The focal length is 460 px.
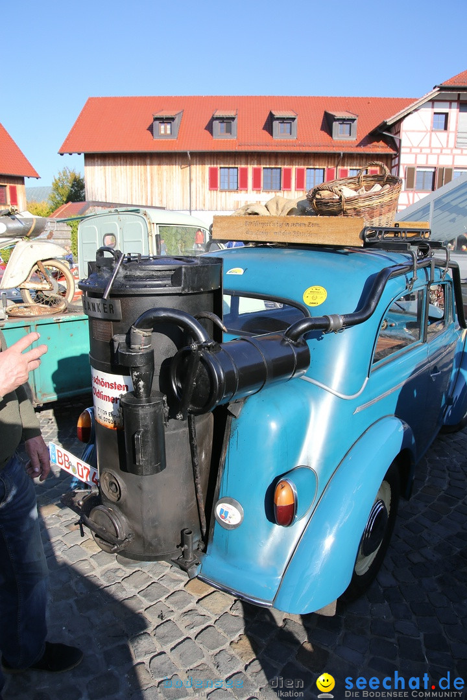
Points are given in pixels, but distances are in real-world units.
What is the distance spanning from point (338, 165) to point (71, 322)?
2607 centimetres

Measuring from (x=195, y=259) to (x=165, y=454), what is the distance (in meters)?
0.99

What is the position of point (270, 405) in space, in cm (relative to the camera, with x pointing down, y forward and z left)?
(27, 225, -18)

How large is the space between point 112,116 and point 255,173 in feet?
34.9

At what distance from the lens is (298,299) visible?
9.16 feet

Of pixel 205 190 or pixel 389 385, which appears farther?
pixel 205 190

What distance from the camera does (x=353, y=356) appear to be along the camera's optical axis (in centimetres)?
252

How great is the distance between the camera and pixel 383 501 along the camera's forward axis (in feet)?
9.56

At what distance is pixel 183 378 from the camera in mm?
1923

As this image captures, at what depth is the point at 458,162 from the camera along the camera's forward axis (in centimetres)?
2553

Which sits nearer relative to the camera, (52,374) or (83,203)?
(52,374)

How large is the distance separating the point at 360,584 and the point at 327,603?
2.26 feet

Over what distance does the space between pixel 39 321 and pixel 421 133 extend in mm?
26782

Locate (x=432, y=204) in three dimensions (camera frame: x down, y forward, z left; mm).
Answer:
(-3822, 12203, -5218)

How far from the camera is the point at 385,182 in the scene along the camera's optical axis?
3.90m

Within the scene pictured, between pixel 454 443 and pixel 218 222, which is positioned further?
pixel 454 443

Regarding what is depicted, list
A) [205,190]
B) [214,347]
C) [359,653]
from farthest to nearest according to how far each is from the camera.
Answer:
[205,190], [359,653], [214,347]

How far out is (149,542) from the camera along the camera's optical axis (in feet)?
7.09

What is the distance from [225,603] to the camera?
9.23 ft

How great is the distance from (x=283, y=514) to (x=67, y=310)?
4.46 meters

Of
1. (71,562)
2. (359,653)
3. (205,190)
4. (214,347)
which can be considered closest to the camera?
(214,347)

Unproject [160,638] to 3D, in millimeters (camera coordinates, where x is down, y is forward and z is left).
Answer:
(1582, 2551, 400)

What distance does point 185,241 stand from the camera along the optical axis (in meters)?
9.16
